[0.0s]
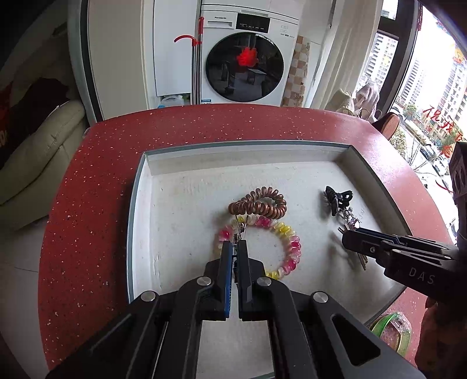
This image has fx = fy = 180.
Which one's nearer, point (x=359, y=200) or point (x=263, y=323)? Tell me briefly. Point (x=263, y=323) sits closer.
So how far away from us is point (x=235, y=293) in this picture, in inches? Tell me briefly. 5.1 inches.
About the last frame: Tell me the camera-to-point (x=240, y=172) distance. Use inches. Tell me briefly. 8.2 inches or so.
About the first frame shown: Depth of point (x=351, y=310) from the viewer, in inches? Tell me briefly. Looks like 4.7 inches.
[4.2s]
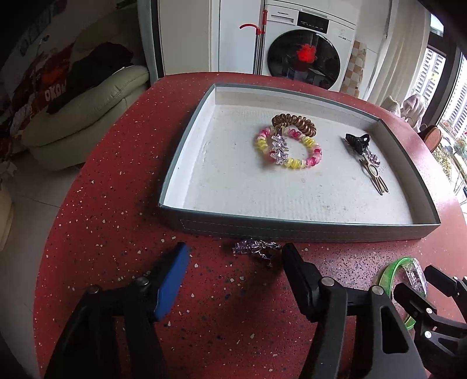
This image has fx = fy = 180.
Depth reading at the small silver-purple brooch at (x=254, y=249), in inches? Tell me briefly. Close to 4.8 inches.
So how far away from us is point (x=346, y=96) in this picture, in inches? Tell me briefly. Somewhere near 13.5 inches.
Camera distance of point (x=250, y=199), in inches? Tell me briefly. 5.9 inches.
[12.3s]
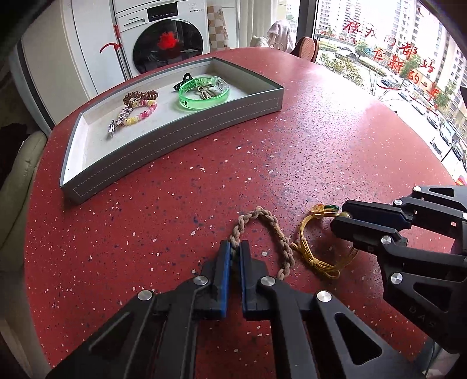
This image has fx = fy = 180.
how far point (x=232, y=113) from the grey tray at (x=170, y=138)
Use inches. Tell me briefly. approx 2.9 inches
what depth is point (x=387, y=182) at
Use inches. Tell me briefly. 6.3 inches, roughly.
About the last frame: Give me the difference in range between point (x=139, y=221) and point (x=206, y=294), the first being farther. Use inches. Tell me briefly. by 2.7 inches
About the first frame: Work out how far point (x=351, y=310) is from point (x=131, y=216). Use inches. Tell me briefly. The distance is about 8.4 inches.
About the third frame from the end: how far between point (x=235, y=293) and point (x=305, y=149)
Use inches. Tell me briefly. About 7.5 inches.
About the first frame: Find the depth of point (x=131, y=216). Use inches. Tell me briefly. About 5.0 inches.
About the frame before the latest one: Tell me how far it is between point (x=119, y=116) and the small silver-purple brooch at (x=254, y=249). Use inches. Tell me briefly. I'd say 33.9 inches.
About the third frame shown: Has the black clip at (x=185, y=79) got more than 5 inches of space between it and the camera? Yes.
